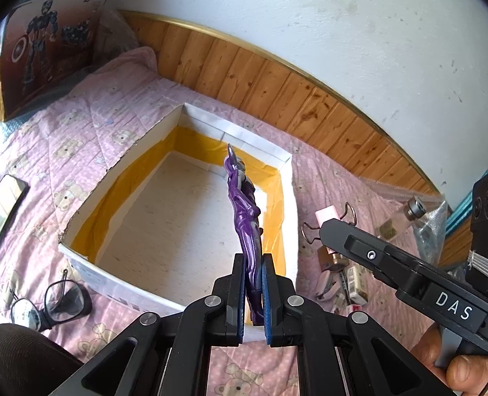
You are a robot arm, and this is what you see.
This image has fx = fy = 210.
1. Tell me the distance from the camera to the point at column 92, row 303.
19.2 cm
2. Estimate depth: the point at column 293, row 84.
60.7 cm
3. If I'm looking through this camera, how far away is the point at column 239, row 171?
14.3 cm
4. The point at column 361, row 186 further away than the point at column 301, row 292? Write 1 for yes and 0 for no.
1
